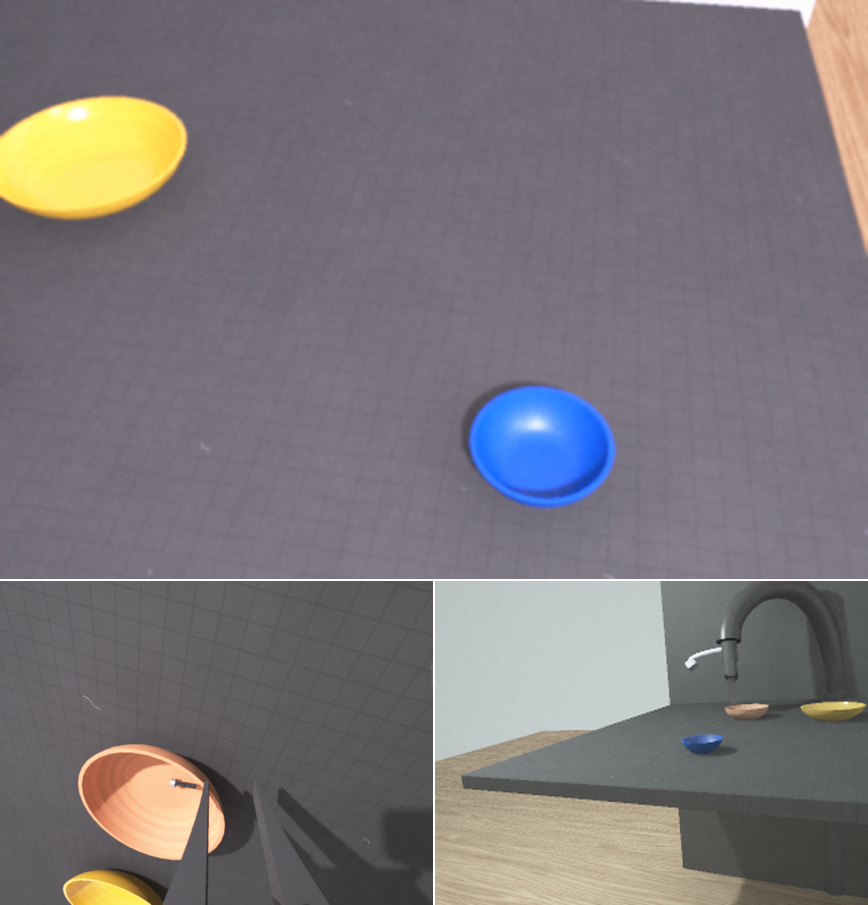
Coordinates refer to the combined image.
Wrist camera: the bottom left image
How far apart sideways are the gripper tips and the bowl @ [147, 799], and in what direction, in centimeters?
8 centimeters left
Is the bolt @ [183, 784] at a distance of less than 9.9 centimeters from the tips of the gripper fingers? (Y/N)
Y
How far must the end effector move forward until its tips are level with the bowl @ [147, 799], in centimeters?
~5 centimeters
